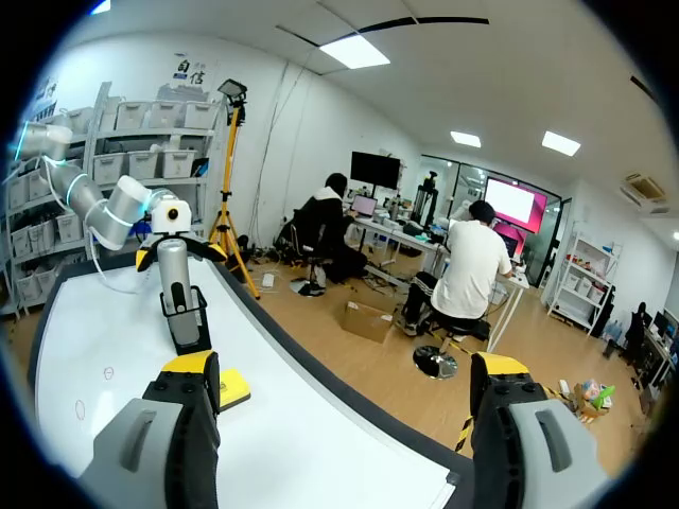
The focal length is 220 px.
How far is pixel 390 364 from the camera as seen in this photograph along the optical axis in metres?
1.412

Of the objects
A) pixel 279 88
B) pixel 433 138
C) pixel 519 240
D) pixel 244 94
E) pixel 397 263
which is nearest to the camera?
pixel 244 94

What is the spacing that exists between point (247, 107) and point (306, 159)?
1.161 m

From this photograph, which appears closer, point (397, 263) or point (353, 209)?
point (353, 209)

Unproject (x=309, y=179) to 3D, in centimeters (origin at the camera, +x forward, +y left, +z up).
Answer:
(311.4, 52.5, 117.3)

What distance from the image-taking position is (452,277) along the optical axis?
1.251 m

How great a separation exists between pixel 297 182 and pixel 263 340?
2.920m

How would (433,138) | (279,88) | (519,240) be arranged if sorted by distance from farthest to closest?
(433,138)
(279,88)
(519,240)

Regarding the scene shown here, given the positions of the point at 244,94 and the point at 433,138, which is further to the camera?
the point at 433,138

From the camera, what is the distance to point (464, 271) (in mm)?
1197

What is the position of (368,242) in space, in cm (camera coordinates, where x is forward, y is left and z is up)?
(384.0, -40.7, 29.9)

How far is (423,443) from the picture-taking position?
0.233 m

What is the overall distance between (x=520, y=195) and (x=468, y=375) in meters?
1.555

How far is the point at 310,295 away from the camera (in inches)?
81.83

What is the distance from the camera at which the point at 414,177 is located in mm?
5300

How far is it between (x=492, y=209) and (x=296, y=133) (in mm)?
2567

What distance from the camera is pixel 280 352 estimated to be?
1.223ft

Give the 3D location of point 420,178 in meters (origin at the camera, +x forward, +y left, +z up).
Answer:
(5.497, -2.030, 2.174)

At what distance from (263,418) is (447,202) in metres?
5.477

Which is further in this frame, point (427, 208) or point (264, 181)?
point (427, 208)

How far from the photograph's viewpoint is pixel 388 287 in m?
2.537

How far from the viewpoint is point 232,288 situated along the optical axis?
0.535 m

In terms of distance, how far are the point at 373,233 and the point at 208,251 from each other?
143.86 inches
